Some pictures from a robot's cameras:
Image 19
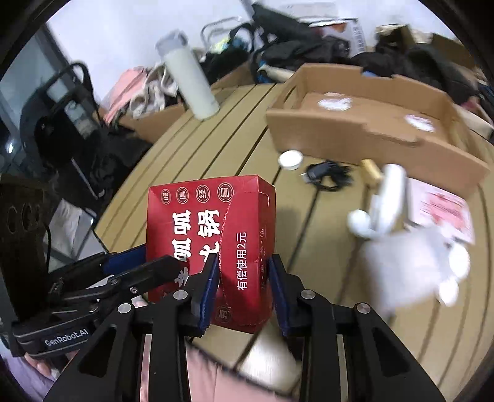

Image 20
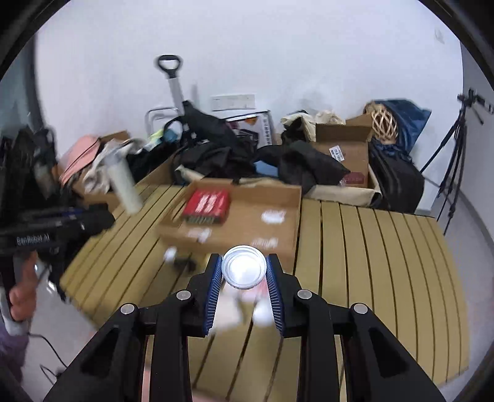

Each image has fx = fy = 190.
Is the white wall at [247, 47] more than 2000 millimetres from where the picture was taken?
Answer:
no
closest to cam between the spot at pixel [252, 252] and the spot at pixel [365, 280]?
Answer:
the spot at pixel [252, 252]
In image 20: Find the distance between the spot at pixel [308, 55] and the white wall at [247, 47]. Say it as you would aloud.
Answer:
two hundred ninety-one millimetres
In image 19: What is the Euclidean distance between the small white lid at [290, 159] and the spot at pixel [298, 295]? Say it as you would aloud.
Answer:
one hundred ninety-six millimetres
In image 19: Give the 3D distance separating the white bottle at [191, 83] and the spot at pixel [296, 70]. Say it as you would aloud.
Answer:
three hundred nine millimetres
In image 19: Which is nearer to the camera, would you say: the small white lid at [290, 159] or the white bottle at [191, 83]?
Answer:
the small white lid
